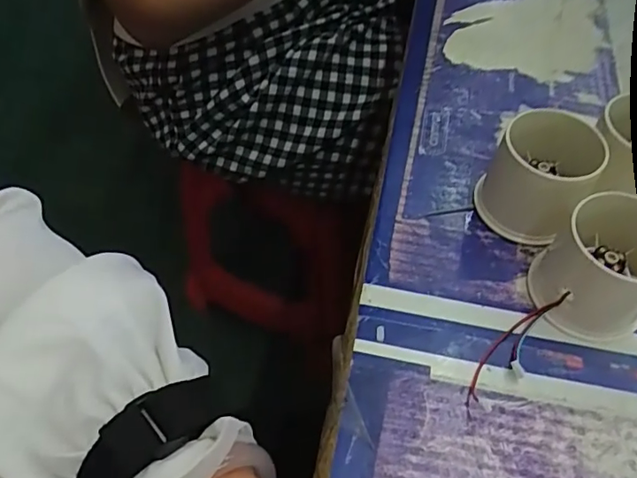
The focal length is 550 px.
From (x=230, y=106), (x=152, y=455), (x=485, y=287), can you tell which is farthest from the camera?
(x=230, y=106)

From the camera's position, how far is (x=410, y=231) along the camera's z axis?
30.4 centimetres

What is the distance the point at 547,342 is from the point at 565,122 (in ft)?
0.38

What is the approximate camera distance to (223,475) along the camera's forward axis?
200mm

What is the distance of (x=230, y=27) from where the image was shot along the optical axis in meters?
0.52

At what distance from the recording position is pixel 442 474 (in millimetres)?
233

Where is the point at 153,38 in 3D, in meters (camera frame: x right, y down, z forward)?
(-0.184, -0.223, 0.611)

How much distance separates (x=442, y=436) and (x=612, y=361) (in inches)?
3.64

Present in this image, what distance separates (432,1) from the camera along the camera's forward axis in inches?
17.03

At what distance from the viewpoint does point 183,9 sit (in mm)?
555

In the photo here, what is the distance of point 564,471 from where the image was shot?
234 mm

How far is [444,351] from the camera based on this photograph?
26.3cm

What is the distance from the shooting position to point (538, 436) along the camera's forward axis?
0.24m

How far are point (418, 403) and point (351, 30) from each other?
0.40m

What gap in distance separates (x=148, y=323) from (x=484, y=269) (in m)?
0.17

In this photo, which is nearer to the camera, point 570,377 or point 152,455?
point 152,455

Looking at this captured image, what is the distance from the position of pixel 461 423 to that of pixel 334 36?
405 mm

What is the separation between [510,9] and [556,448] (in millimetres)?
334

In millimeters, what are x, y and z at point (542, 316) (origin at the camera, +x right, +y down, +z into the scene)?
(110, 38, 269)

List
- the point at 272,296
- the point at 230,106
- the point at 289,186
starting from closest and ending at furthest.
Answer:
the point at 230,106
the point at 289,186
the point at 272,296

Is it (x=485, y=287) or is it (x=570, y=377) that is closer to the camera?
(x=570, y=377)

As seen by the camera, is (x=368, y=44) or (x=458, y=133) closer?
(x=458, y=133)

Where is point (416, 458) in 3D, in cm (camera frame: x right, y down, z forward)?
(4.2, 9.4, 23.6)
